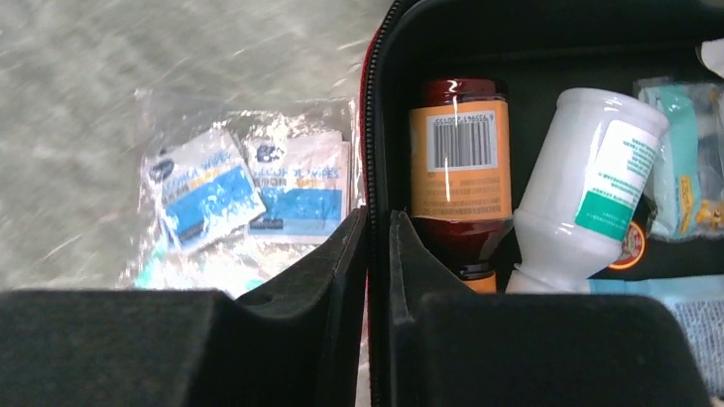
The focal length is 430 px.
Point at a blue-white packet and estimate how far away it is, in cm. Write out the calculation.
Location: (201, 184)
Edges: (155, 210), (248, 170)
Span in the image = √((248 − 155)² + (210 − 170)²) = 101 px
Physical span ≈ 5.5 cm
Depth = focal length × physical span / span in the image = 430 × 5.5 / 101 = 23.4 cm
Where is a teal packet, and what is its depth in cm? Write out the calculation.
Location: (685, 189)
Edges: (681, 83), (692, 238)
Span in the image = √((692 − 681)² + (238 − 83)²) = 155 px
Physical span ≈ 7.3 cm
Depth = focal length × physical span / span in the image = 430 × 7.3 / 155 = 20.3 cm
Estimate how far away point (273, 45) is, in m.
0.227
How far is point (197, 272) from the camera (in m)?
0.224
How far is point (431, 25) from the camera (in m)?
0.166
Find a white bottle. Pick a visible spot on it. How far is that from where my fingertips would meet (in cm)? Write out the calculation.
Where the fingertips would meet: at (377, 221), depth ≈ 14.9 cm
White bottle: at (571, 215), depth ≈ 17.8 cm
Forward = object depth − fingertip depth = 17.8 − 14.9 = 2.9 cm
Right of the fingertips ≈ 7.9 cm
Down from the fingertips ≈ 0.2 cm
Total distance = √(forward² + right² + down²) = √(2.9² + 7.9² + 0.2²) = 8.4 cm
